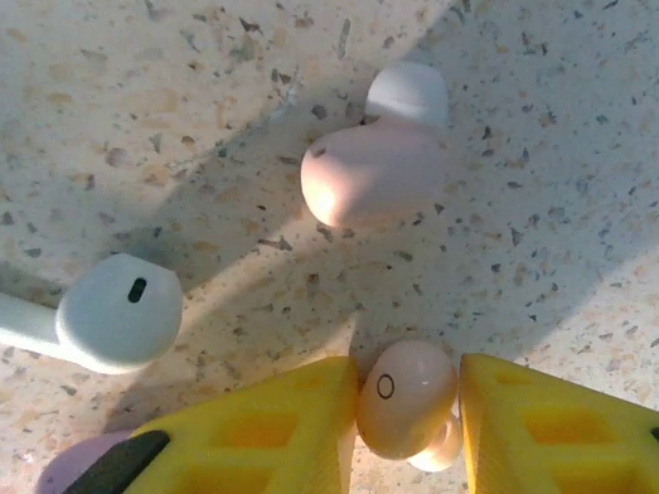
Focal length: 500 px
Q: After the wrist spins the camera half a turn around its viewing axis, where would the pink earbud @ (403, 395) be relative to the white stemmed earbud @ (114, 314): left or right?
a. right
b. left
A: b
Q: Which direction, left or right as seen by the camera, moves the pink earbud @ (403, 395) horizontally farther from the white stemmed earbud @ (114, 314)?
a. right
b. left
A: a
